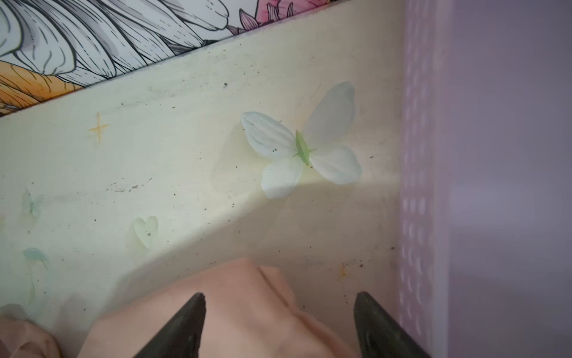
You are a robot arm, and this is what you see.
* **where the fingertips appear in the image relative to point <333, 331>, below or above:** above
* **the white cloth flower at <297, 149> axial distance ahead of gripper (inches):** 4.6
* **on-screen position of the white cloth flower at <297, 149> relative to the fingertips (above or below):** above
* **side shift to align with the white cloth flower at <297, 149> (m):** 0.017 to the right
